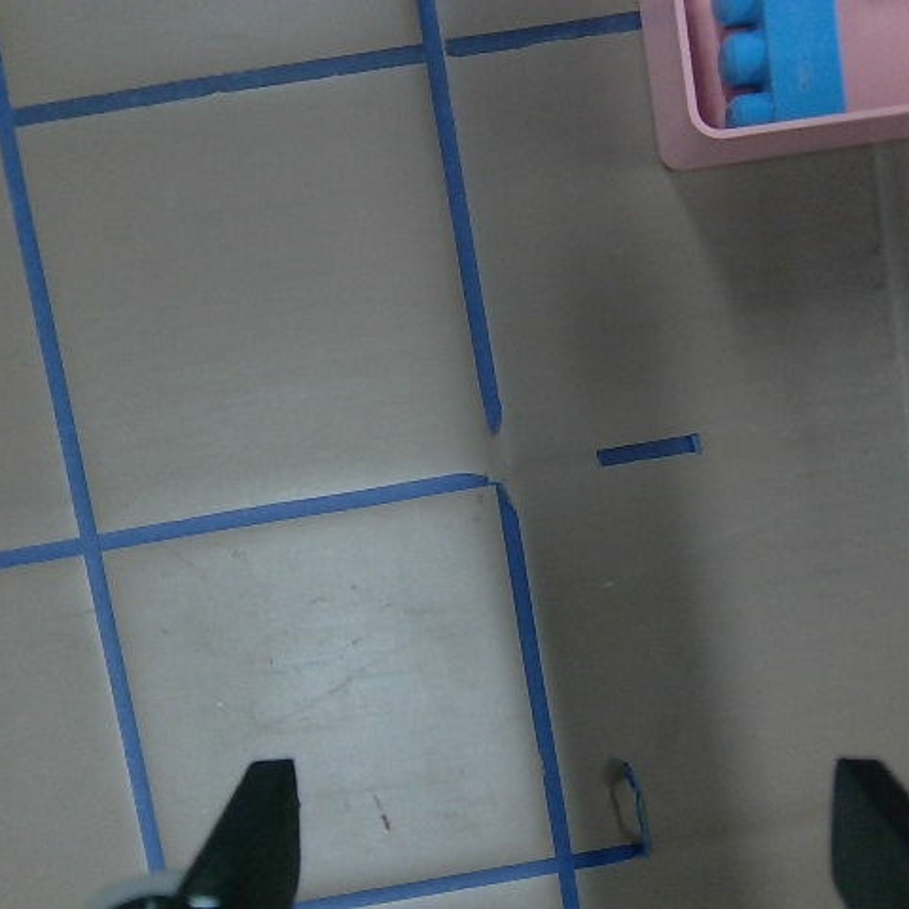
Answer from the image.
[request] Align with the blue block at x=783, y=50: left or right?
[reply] right
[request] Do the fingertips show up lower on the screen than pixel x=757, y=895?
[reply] no
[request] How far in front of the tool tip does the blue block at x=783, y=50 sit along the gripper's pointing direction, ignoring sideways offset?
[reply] 12.9 inches
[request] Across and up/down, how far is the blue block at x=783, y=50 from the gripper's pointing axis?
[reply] 5.2 inches right and 9.3 inches up
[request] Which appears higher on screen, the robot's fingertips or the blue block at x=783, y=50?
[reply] the blue block at x=783, y=50
